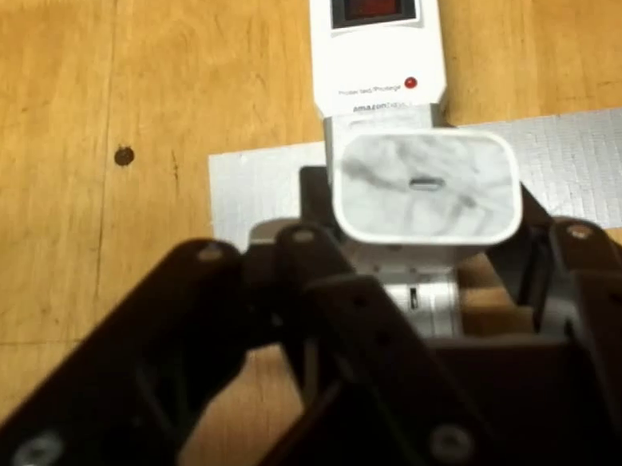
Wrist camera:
true width of the adapter located at [428, 195] ... 2.8 cm.
depth of the adapter located at [428, 195] ... 14.0 cm.
physical length of the adapter located at [428, 195] ... 4.5 cm.
